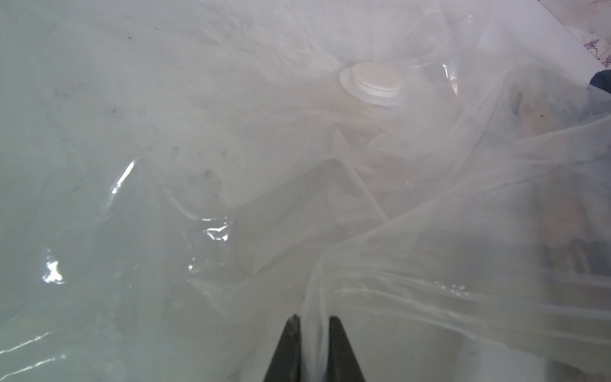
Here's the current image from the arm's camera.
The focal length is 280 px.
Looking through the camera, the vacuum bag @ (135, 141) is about 0.15 m away.
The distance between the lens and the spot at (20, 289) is 0.13 m.
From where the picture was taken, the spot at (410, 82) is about 0.23 m away.
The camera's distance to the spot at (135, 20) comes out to 0.16 m.
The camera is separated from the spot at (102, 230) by 0.14 m.
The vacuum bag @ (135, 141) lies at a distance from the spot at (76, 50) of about 0.05 m.
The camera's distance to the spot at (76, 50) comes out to 0.15 m.
